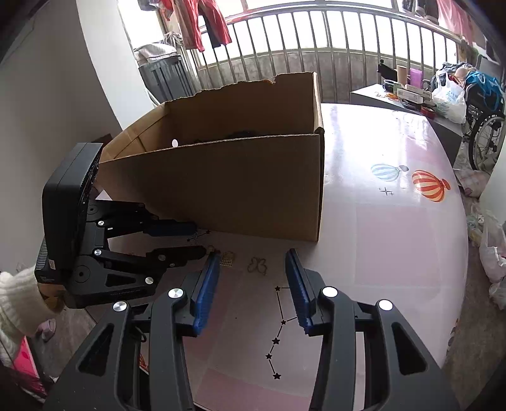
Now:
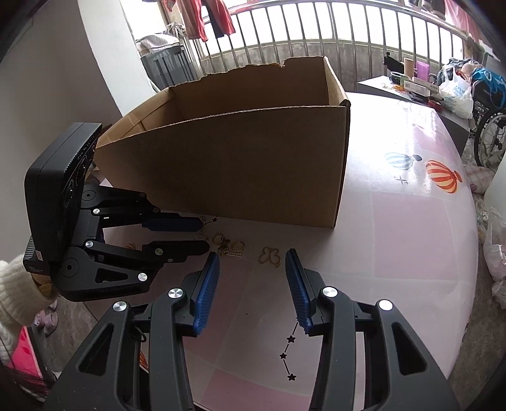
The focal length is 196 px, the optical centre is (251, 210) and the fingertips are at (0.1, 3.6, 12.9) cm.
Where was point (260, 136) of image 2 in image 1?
[243, 161]
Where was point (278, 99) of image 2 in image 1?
[269, 115]
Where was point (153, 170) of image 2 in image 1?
[149, 187]
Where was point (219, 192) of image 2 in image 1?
[210, 208]
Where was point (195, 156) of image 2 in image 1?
[187, 176]
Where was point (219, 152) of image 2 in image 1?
[208, 173]
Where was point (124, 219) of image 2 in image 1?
[126, 229]
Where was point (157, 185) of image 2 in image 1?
[153, 200]
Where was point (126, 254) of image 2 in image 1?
[132, 260]
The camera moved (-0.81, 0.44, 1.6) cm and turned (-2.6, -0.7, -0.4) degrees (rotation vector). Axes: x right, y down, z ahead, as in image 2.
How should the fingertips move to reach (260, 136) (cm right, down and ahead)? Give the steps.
In image 1: (243, 161)
Lens distortion: too large to triangulate
Estimated depth ≈ 11.0 cm
Right of the camera ≈ 0.5 cm
Down from the camera ≈ -4.4 cm
Offset = (right, down, depth) - fingertips = (0.5, -4.4, 11.0) - (0.1, 3.6, 12.9) = (0.4, -8.0, -1.9) cm
Would closing now pinch that exact spot? no
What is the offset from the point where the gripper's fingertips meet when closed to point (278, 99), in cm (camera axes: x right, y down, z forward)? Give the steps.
In image 1: (269, 115)
Lens distortion: too large to triangulate
Estimated depth ≈ 27.3 cm
Right of the camera ≈ 4.3 cm
Down from the camera ≈ -17.7 cm
Offset = (right, down, depth) - fingertips = (4.3, -17.7, 27.3) - (0.1, 3.6, 12.9) = (4.2, -21.3, 14.4) cm
Would closing now pinch that exact spot? no
